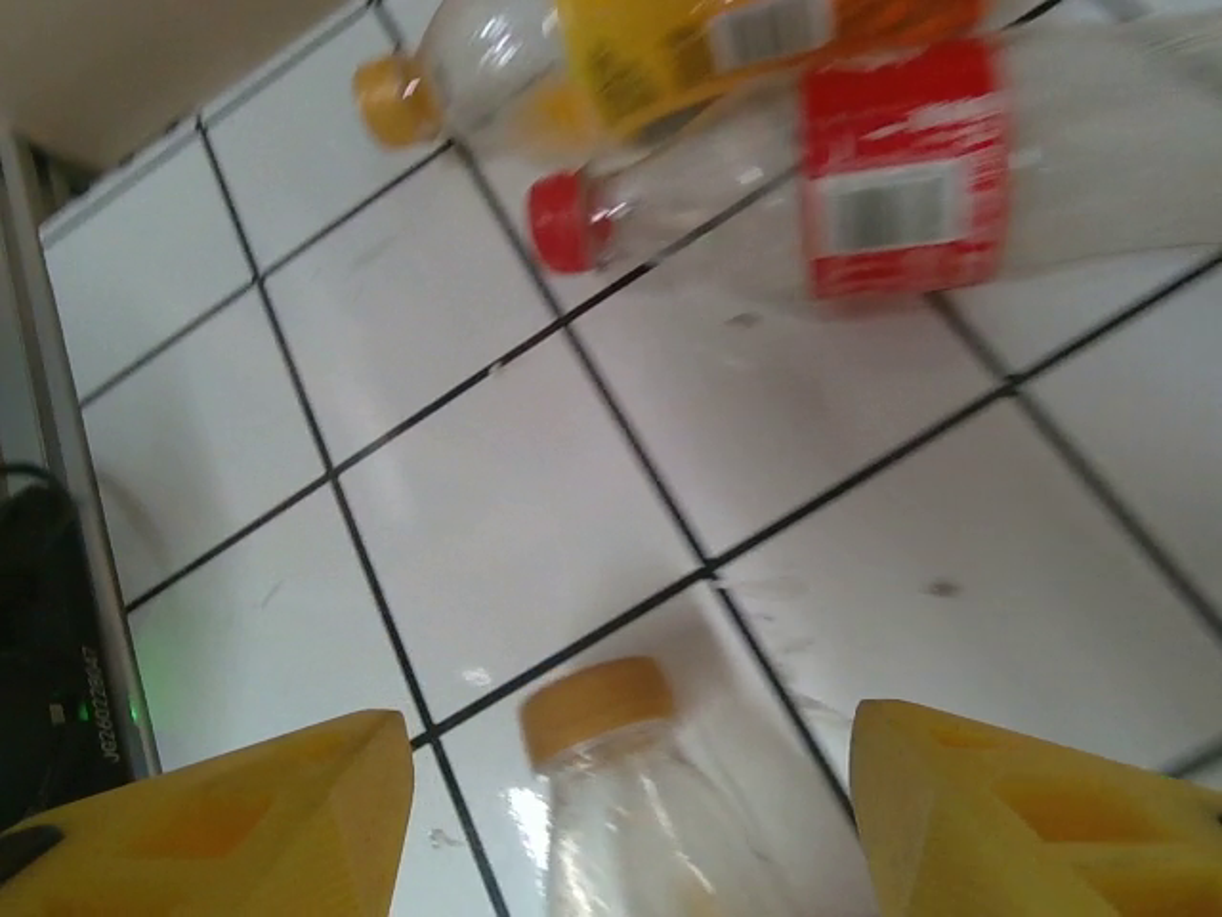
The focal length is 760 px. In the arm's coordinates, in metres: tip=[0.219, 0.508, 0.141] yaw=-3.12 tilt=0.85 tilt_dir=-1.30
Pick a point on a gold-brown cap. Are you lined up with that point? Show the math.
Gold-brown cap: at (604, 698)
Going straight down, the gripper lands at: (751, 744)
Gap right in the picture ≈ -0.029 m
Gap up in the picture ≈ 0.011 m
Picture right, in the arm's axes = (cos(yaw), sin(yaw)) = (cos(-3.12), sin(-3.12)) = (-1.000, -0.022)
Picture up, in the arm's axes = (-sin(yaw), cos(yaw)) = (0.022, -1.000)
Move = gap right * picture right + gap up * picture up = -0.029 * (-1.000, -0.022) + 0.011 * (0.022, -1.000) = (0.029, -0.010) m
New position = tip + move = (0.219, 0.508) + (0.029, -0.010) = (0.248, 0.498) m
Distance to move = sqrt(0.029^2 + (-0.010)^2) = 0.031 m
Lined up (within 0.02 m)? 0.031 >= 0.02, so no
